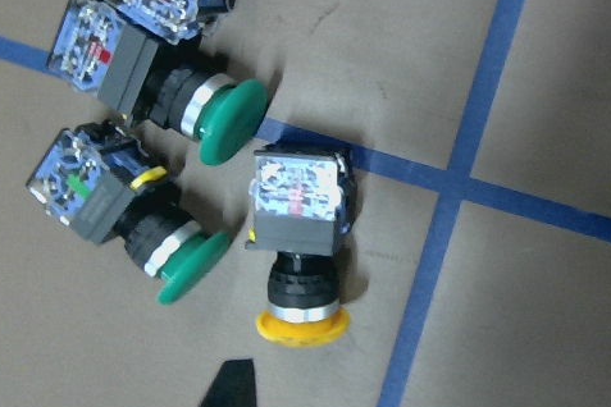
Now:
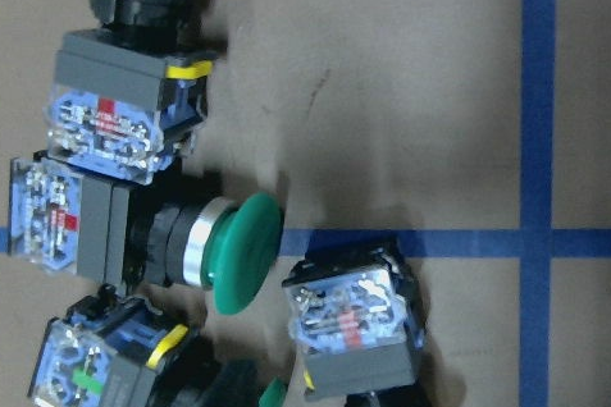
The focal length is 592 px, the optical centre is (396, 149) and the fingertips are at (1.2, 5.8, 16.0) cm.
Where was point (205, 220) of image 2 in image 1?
[209, 87]
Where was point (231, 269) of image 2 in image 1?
[219, 130]
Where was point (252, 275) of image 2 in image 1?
[233, 141]
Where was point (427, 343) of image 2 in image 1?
[349, 238]
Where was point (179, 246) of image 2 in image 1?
[185, 99]
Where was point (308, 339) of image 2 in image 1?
[261, 200]
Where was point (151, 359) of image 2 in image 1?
[134, 182]
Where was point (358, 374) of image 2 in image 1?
[291, 236]
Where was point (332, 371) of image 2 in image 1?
[272, 229]
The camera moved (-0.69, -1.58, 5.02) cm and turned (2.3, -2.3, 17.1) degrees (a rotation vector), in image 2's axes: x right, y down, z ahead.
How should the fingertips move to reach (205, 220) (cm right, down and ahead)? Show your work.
Same point in image 1: (209, 87)
Lens distortion: small
Without the rotation = (209, 87) rotated by (-2.3, 2.3, -17.1) degrees = (228, 165)
Disparity in y = 165 - 220 = -55 px
Pixels from centre = 165 - 149 = 16 px
Depth = (focal length * move down - pixels from centre * move ahead) / disparity = (592 * (-1.58) - 16 * 5.02) / (-55) = (-935.36 - 80.32) / (-55) = -1015.68 / (-55) = 18.5 cm
Right of the camera = (x - centre x) * depth / focal length = (205 - 396) * 18.5 / 592 = -6.0 cm
Down from the camera = (y - centre y) * depth / focal length = (220 - 149) * 18.5 / 592 = 2.2 cm
Offset = (right, down, depth) - fingertips = (-6.0, 2.2, 18.5) - (1.2, 5.8, 16.0) = (-7.2, -3.6, 2.5) cm
Between the fingers? no
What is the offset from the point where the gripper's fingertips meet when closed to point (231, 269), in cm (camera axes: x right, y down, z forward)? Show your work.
Same point in image 1: (219, 130)
Lens distortion: small
Without the rotation = (219, 130) rotated by (-2.3, 2.3, -17.1) degrees = (250, 202)
Disparity in y = 202 - 269 = -67 px
Pixels from centre = 202 - 149 = 53 px
Depth = (focal length * move down - pixels from centre * move ahead) / disparity = (592 * (-1.58) - 53 * 5.02) / (-67) = (-935.36 - 266.06) / (-67) = -1201.42 / (-67) = 17.9 cm
Right of the camera = (x - centre x) * depth / focal length = (231 - 396) * 17.9 / 592 = -5.0 cm
Down from the camera = (y - centre y) * depth / focal length = (269 - 149) * 17.9 / 592 = 3.6 cm
Offset = (right, down, depth) - fingertips = (-5.0, 3.6, 17.9) - (1.2, 5.8, 16.0) = (-6.2, -2.2, 1.9) cm
Between the fingers? no
